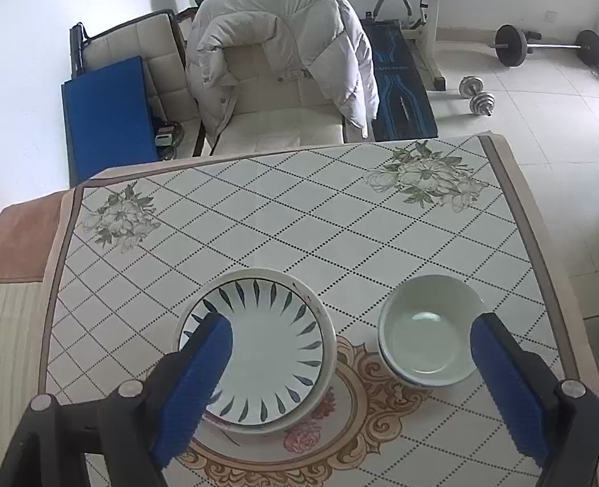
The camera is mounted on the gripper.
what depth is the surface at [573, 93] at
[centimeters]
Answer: 151.7 cm, roughly.
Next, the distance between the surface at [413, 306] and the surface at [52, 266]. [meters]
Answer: Just about 0.621 m.
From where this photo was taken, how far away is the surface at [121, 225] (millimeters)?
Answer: 558 mm or so.
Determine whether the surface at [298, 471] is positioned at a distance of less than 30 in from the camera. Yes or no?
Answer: yes
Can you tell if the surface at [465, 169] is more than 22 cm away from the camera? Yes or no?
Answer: yes
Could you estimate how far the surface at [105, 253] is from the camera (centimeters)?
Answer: Around 53.5 cm.
